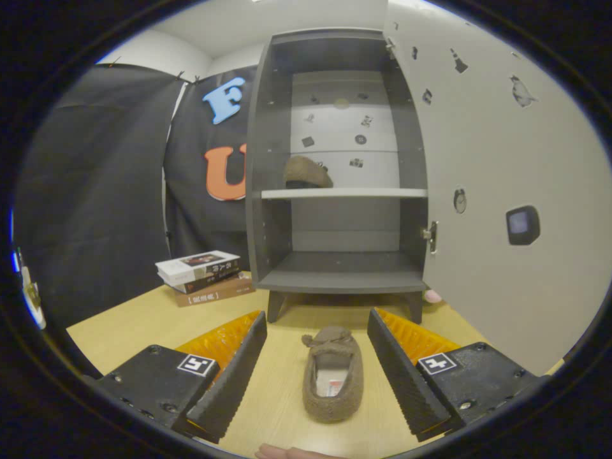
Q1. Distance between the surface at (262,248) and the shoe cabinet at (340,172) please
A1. Taking depth into account, the surface at (262,248) and the shoe cabinet at (340,172) are 37.0 centimeters apart.

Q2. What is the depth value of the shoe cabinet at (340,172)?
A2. The picture puts the shoe cabinet at (340,172) at a depth of 62.1 centimeters.

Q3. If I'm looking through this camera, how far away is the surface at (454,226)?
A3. The distance from the camera to the surface at (454,226) is 24.6 centimeters.

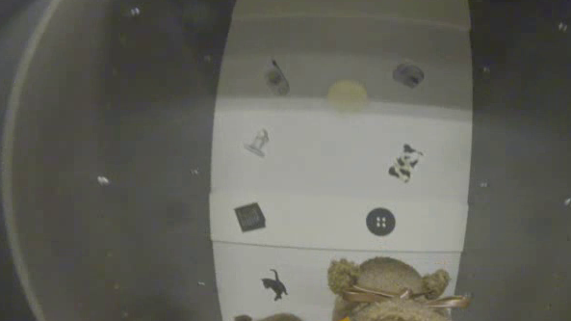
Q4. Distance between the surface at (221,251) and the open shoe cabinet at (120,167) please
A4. Taking depth into account, the surface at (221,251) and the open shoe cabinet at (120,167) are 22.4 centimeters apart.

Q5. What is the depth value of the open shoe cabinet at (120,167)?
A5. The picture puts the open shoe cabinet at (120,167) at a depth of 24.7 centimeters.

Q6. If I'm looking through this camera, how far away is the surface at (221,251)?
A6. The distance from the camera to the surface at (221,251) is 41.7 centimeters.

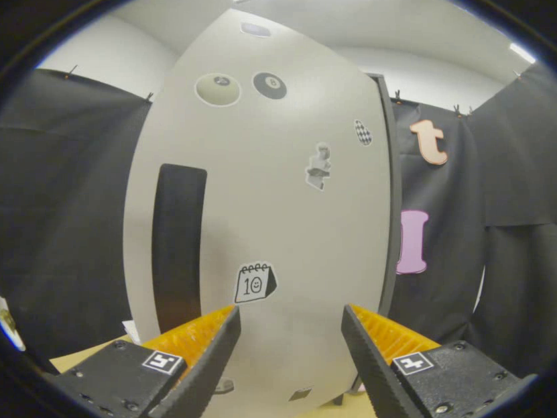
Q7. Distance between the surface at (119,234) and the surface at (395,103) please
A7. Taking depth into account, the surface at (119,234) and the surface at (395,103) are 162.1 centimeters apart.

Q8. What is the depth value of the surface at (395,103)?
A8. The picture puts the surface at (395,103) at a depth of 91.4 centimeters.

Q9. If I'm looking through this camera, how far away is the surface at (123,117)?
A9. The distance from the camera to the surface at (123,117) is 91.3 centimeters.

